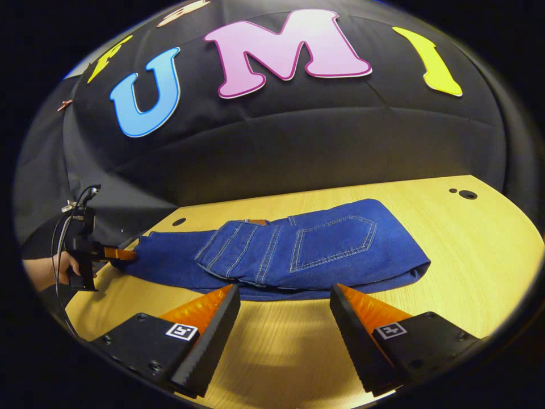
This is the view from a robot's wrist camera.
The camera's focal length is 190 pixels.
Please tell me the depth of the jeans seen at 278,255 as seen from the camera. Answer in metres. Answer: 0.254 metres
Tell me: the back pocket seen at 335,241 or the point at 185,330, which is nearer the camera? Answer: the point at 185,330
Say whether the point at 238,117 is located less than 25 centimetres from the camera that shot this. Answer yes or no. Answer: no
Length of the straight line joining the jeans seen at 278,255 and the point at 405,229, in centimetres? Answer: 19.8 centimetres
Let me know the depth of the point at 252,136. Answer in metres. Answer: 0.417 metres
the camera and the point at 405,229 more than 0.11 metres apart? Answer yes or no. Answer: yes
